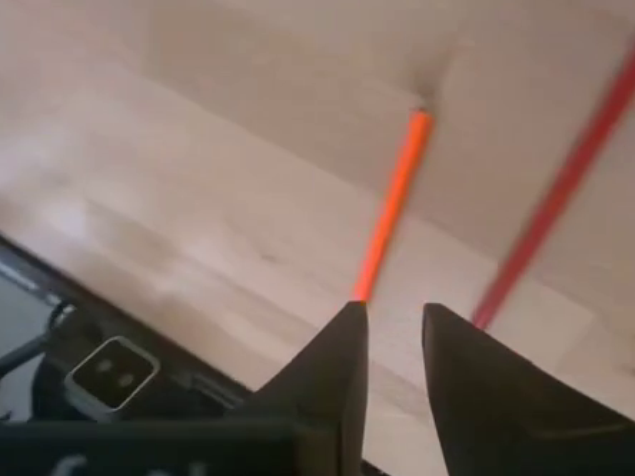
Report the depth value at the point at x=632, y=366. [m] Depth: 0.181 metres.
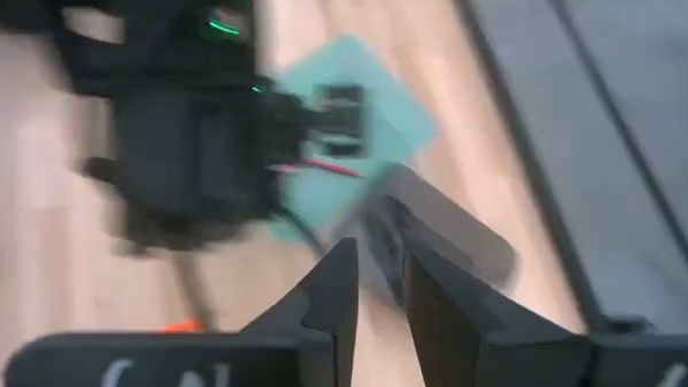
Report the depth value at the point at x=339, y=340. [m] Depth: 0.066 metres.
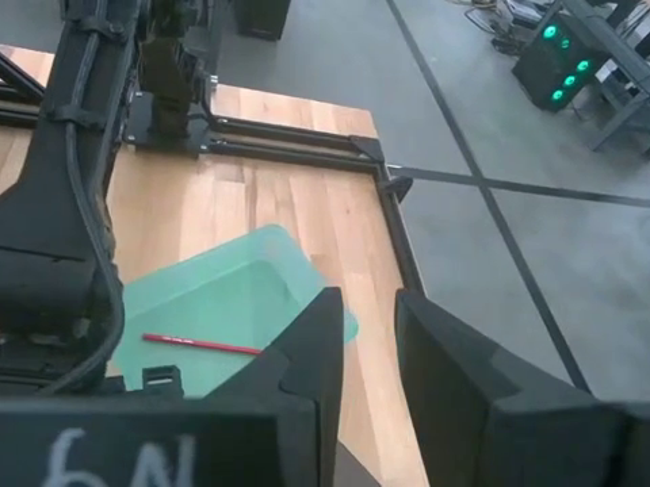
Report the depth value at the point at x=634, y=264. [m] Depth: 2.454 metres.
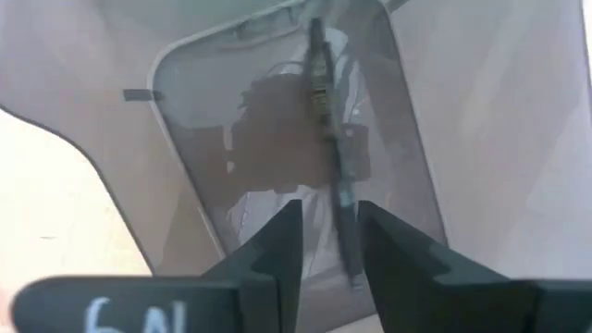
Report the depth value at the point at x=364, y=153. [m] Depth: 0.163 metres.
